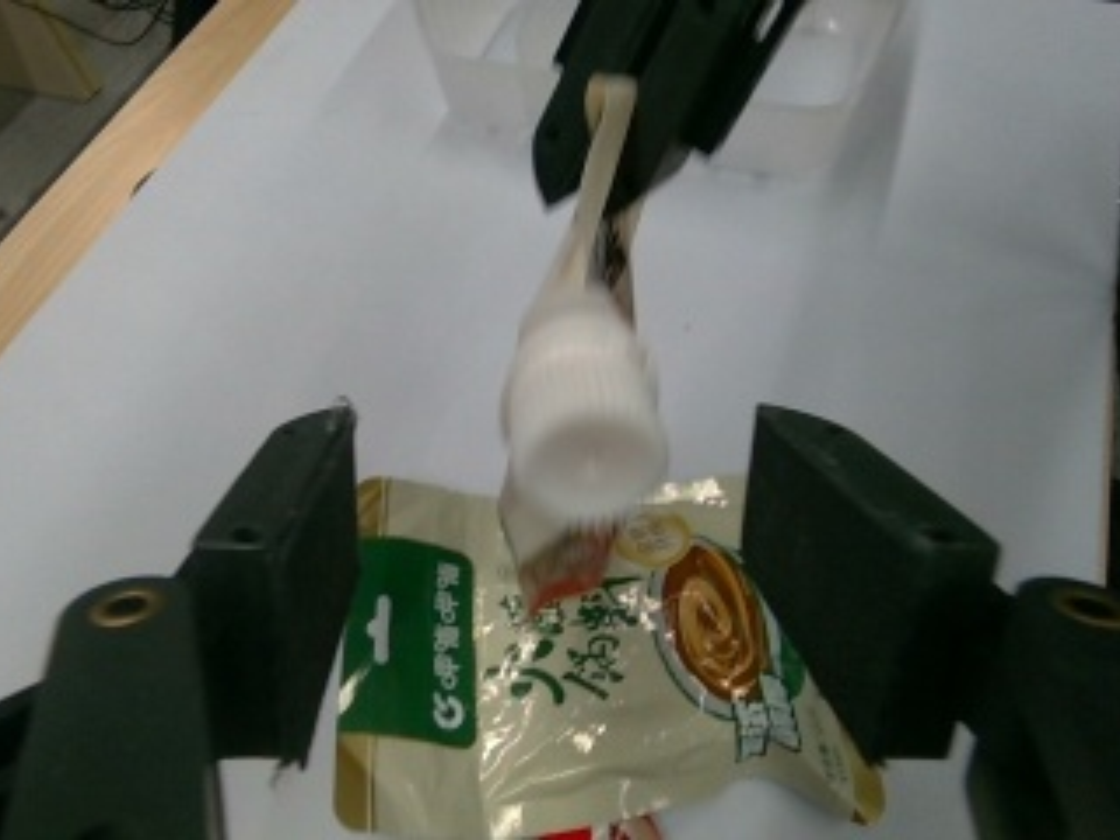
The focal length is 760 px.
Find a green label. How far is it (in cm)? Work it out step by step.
Location: (407, 698)
Endpoints: (407, 540), (407, 736)
Apparent span = 736 - 540 = 196 px
Actual span ~ 7.0 cm
Depth = focal length * actual span / apparent span = 760 * 7.0 / 196 = 27.1 cm
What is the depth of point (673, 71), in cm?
11.2
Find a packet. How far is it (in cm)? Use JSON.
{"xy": [558, 719], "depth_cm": 25.6}
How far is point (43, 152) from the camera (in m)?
1.47
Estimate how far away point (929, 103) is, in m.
0.40
